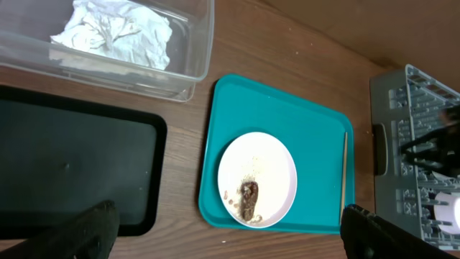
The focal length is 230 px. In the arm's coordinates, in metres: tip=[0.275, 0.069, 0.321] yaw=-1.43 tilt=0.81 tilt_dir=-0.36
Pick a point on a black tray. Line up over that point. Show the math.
Black tray: at (82, 147)
Spot straight below the gripper: (140, 190)
Offset right in the image ≈ -0.090 m
Offset up in the image ≈ 0.063 m
Image right, in the arm's axes = (cos(yaw), sin(yaw)) = (cos(-1.43), sin(-1.43)) = (0.140, -0.990)
Image up, in the arm's axes = (-sin(yaw), cos(yaw)) = (0.990, 0.140)
Move = offset right * image right + offset up * image up = -0.090 * (0.140, -0.990) + 0.063 * (0.990, 0.140) = (0.050, 0.098) m
New position = tip + move = (0.275, 0.069) + (0.050, 0.098) = (0.325, 0.167) m
Distance to move = sqrt(0.050^2 + 0.098^2) = 0.110 m
Lined up before moving (within 0.02 m)? 0.110 >= 0.02, so no
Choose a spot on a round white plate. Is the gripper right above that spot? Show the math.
Round white plate: at (257, 161)
Spot straight below the gripper: (140, 190)
Offset right in the image ≈ 0.222 m
Offset up in the image ≈ 0.058 m
Image right, in the arm's axes = (cos(yaw), sin(yaw)) = (cos(-1.43), sin(-1.43)) = (0.140, -0.990)
Image up, in the arm's axes = (-sin(yaw), cos(yaw)) = (0.990, 0.140)
Move = offset right * image right + offset up * image up = 0.222 * (0.140, -0.990) + 0.058 * (0.990, 0.140) = (0.089, -0.212) m
New position = tip + move = (0.275, 0.069) + (0.089, -0.212) = (0.364, -0.143) m
Distance to move = sqrt(0.089^2 + (-0.212)^2) = 0.230 m
Lined up (within 0.02 m)? 0.230 >= 0.02, so no
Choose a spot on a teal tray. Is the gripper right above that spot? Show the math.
Teal tray: at (253, 107)
Spot straight below the gripper: (140, 190)
Offset right in the image ≈ 0.217 m
Offset up in the image ≈ 0.176 m
Image right, in the arm's axes = (cos(yaw), sin(yaw)) = (cos(-1.43), sin(-1.43)) = (0.140, -0.990)
Image up, in the arm's axes = (-sin(yaw), cos(yaw)) = (0.990, 0.140)
Move = offset right * image right + offset up * image up = 0.217 * (0.140, -0.990) + 0.176 * (0.990, 0.140) = (0.205, -0.190) m
New position = tip + move = (0.275, 0.069) + (0.205, -0.190) = (0.480, -0.121) m
Distance to move = sqrt(0.205^2 + (-0.190)^2) = 0.280 m
Lined up (within 0.02 m)? 0.280 >= 0.02, so no
